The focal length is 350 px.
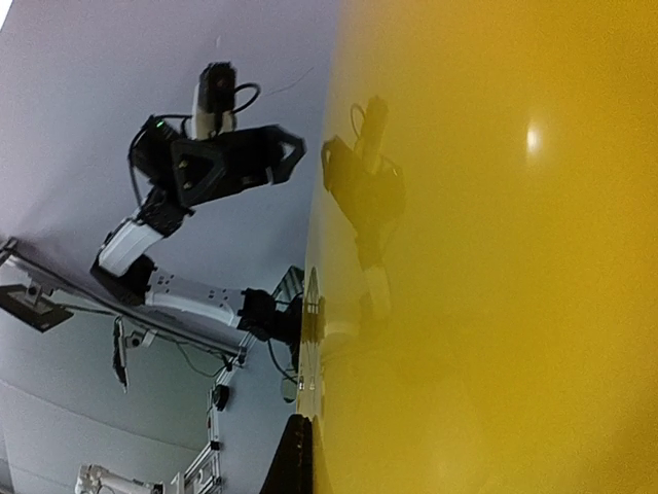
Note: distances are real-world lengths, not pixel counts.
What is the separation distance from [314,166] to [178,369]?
1.295 metres

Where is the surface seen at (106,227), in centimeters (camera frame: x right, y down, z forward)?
(-51.3, -4.7, 73.8)

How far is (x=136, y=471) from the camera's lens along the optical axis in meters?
1.556

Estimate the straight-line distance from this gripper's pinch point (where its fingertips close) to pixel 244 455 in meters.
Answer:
0.799

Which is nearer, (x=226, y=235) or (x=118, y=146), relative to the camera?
(x=118, y=146)

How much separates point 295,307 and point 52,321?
0.636m

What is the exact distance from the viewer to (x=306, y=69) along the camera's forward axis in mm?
684

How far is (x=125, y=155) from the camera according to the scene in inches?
26.74

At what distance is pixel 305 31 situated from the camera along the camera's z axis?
644 millimetres

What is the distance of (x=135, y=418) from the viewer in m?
1.538

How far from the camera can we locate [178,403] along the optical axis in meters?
1.622

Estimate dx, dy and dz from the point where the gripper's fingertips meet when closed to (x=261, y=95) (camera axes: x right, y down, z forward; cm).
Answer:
(-12.8, -37.1, 59.6)

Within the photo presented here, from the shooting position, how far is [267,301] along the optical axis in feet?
2.371

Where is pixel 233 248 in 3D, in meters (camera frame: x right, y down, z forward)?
(-0.215, 0.002, 0.853)

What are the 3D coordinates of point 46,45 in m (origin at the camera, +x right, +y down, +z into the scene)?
(-0.586, -0.431, 0.510)

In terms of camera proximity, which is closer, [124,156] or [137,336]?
[124,156]

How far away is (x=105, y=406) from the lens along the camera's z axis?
4.800 ft

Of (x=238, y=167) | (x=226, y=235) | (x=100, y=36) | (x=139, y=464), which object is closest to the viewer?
(x=238, y=167)

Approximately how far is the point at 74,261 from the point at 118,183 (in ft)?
0.839

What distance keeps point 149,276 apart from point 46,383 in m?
1.391

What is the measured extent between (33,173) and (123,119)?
27.3 cm

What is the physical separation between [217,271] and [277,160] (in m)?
0.569

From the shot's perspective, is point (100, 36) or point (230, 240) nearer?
point (100, 36)

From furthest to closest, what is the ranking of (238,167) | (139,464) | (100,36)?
(139,464), (100,36), (238,167)

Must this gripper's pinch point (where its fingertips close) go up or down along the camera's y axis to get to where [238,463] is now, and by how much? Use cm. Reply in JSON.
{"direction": "down", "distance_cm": 47.3}

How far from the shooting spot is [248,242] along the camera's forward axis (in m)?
0.851
